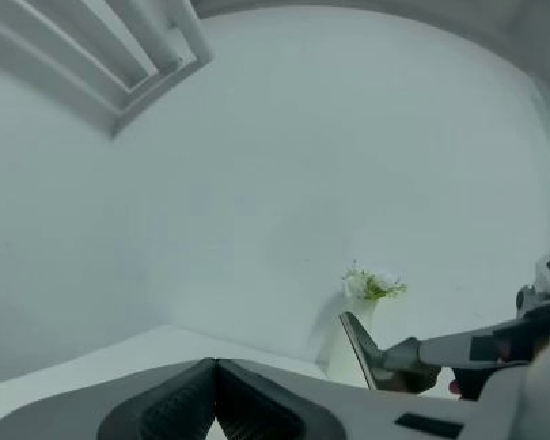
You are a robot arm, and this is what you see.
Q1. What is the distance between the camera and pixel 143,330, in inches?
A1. Around 24 in.

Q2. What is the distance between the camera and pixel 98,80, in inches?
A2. Around 29 in.

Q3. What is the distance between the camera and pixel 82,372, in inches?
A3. Around 8 in.

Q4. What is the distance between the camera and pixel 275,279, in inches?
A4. Around 25 in.

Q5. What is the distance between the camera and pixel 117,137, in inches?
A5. Around 34 in.

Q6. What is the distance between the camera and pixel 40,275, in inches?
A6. Around 18 in.

